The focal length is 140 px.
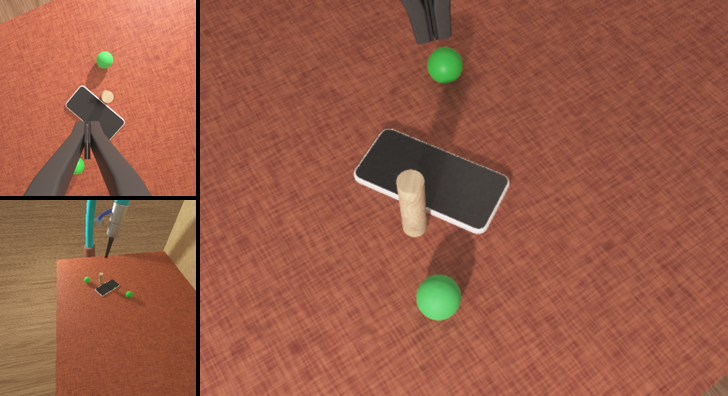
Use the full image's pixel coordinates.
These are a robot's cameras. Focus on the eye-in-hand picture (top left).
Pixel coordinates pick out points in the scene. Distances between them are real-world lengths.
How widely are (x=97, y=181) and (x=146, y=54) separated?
359mm

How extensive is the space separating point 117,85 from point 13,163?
36.2cm

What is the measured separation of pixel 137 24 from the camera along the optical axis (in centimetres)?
35.8

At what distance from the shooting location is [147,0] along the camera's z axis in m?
0.354

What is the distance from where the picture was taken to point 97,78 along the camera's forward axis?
1.205ft

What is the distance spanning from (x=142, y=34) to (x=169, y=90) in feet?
0.510

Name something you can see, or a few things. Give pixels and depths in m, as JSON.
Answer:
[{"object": "ball", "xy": [104, 60], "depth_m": 0.325}, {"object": "cylinder", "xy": [107, 96], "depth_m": 0.287}, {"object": "phone", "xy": [95, 111], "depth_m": 0.365}]

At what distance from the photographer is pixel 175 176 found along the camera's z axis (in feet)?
1.254

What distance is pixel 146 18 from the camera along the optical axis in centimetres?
35.7

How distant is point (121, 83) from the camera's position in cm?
36.8

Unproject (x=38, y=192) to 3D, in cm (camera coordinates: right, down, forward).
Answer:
(-2.7, 4.2, 6.2)

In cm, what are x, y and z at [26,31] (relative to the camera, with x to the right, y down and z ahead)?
(-18.7, -17.6, 36.1)

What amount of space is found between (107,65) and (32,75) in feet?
0.659

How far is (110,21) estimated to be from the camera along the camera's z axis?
35.8 cm

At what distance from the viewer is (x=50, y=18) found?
0.358 meters
